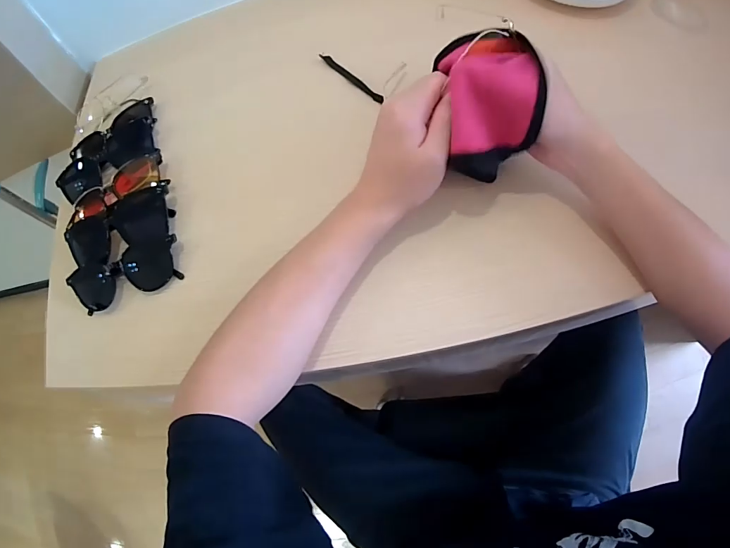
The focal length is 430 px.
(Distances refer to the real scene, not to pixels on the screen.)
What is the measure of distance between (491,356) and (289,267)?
81.9cm

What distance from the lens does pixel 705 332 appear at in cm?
26.9

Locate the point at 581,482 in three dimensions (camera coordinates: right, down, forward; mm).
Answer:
(275, 287, 473)

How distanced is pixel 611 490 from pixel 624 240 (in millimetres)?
377

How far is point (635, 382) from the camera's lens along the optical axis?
53.5cm

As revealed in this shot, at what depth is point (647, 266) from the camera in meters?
0.29

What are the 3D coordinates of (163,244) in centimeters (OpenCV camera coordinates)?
(-19.4, -2.3, 38.5)

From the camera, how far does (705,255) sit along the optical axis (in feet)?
0.84

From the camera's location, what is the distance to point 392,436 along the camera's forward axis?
2.137 ft

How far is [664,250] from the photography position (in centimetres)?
27.7

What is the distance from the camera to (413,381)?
101.5 cm

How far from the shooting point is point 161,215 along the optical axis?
1.289ft

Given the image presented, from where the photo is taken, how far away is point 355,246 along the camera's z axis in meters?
0.33

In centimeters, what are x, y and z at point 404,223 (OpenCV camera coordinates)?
(3.3, -4.2, 36.0)

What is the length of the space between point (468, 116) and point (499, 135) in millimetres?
27

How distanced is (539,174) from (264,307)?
25.4 centimetres
